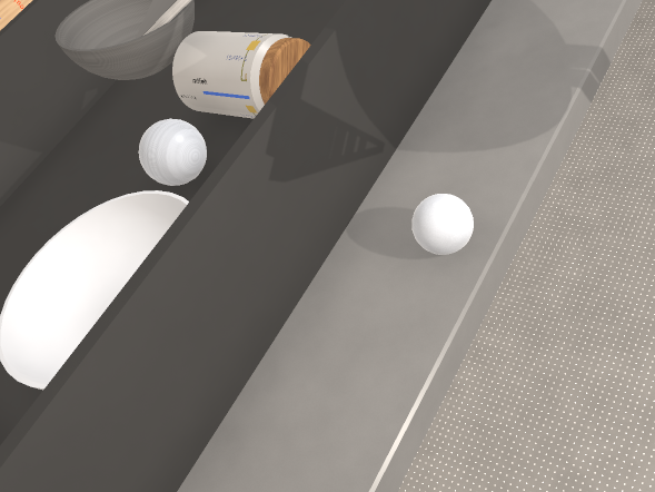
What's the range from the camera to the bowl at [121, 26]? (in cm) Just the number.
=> 71.4
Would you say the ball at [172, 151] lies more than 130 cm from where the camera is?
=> No.
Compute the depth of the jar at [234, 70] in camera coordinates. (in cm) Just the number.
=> 59.7
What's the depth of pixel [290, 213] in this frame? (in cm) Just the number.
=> 47.8
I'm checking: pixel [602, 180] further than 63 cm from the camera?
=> Yes.
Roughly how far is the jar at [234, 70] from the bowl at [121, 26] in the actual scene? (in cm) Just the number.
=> 18.6
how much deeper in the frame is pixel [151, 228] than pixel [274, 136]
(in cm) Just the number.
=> 13.0
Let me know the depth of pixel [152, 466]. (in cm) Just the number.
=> 42.6
